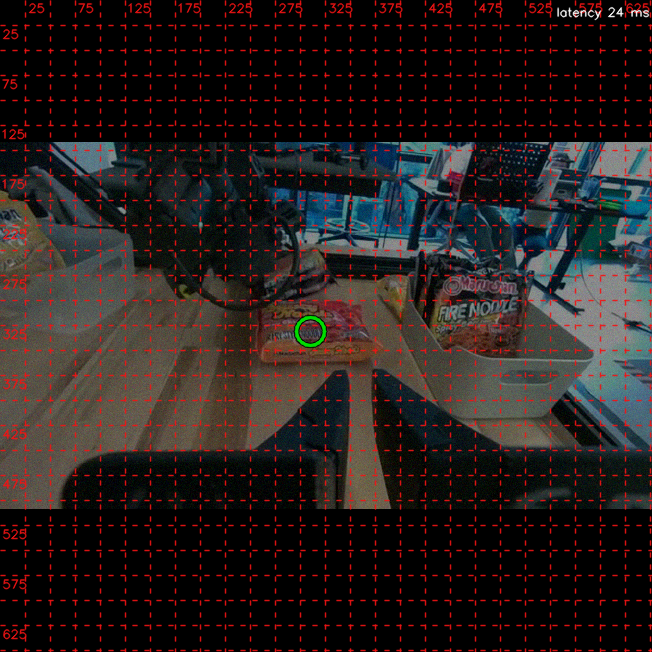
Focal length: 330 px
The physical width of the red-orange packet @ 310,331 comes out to 5.0 inches.
